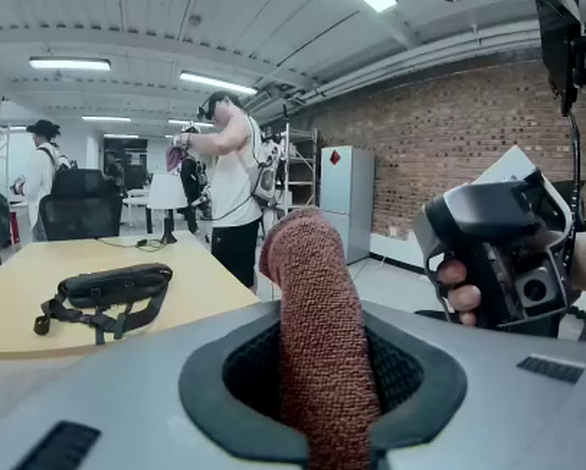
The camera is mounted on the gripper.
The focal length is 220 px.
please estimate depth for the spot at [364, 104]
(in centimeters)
266.3 centimeters.
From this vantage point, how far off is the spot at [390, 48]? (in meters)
2.017 meters.
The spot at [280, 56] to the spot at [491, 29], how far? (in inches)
105.9 inches.
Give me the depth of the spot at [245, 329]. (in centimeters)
8.1 centimeters.
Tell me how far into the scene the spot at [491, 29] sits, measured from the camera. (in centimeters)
92.7 centimeters.
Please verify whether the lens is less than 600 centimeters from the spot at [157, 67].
Yes.
